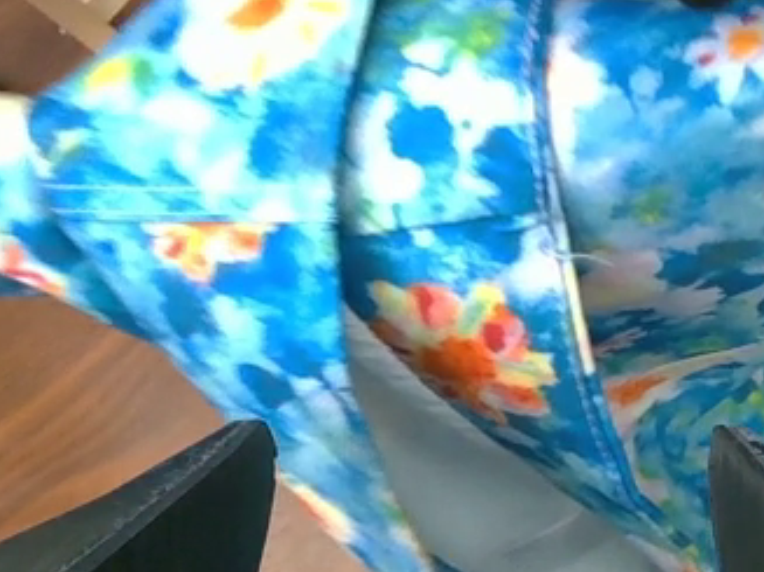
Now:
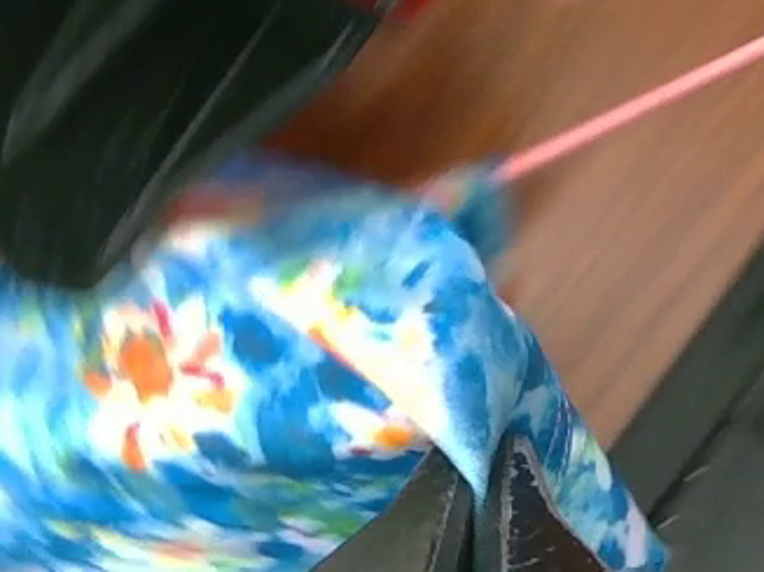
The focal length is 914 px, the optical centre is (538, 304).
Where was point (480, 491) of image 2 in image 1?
moved
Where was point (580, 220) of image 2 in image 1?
out of view
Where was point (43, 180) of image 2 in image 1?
moved
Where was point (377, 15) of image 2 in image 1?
moved
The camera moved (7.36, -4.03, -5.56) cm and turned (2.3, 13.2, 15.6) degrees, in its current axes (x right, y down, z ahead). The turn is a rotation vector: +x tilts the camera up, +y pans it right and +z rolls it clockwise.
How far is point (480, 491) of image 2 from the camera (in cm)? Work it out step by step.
Match in image 1: it moved, so can't triangulate
Depth by eye ≈ 11.5 cm
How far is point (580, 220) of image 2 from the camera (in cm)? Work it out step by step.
Match in image 1: out of view, so can't triangulate
Depth by eye ≈ 40.8 cm
